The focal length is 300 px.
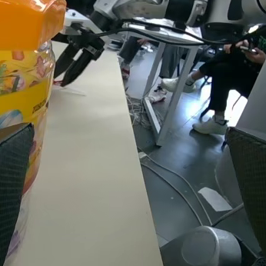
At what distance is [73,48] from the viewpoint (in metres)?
0.483

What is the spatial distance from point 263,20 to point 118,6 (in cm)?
21.8

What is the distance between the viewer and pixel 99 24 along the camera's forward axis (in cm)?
49.1

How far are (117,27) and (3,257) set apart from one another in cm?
48.4

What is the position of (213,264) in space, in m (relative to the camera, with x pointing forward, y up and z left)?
(0.397, -0.166, -0.100)

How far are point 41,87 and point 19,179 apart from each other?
0.064 m

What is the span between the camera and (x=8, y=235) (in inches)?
3.04

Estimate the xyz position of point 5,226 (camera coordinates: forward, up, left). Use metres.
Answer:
(0.075, -0.023, 0.032)

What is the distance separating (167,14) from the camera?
0.490 metres

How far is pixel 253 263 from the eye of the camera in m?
0.363

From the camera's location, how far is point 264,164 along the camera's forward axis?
8.2 centimetres

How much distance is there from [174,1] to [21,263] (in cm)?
42.4

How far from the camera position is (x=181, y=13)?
484 mm

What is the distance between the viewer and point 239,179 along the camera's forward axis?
99mm

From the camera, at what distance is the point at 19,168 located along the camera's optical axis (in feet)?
0.281

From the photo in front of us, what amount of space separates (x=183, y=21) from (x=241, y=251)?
1.160 feet

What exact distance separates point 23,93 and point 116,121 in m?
0.349

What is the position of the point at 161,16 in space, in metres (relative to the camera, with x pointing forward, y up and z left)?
(0.491, 0.191, -0.047)
